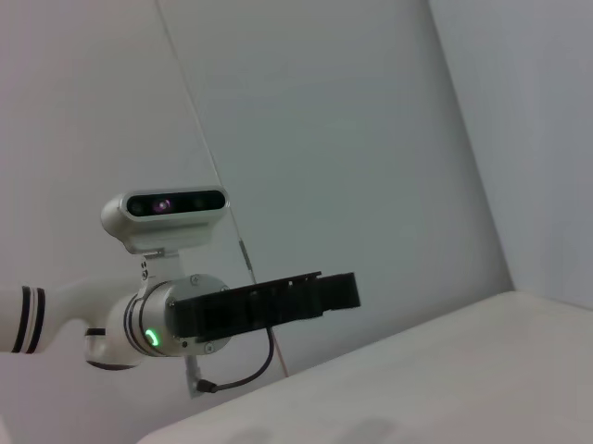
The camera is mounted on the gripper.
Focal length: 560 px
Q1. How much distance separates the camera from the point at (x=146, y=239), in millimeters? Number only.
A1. 439

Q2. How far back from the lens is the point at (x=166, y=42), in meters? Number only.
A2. 0.786

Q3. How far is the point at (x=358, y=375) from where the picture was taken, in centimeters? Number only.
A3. 75.8

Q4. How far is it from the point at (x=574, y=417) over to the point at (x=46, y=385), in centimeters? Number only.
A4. 66.1

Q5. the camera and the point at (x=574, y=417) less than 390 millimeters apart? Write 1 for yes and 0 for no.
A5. 0

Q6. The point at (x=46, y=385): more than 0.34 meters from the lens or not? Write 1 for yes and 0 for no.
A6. 1

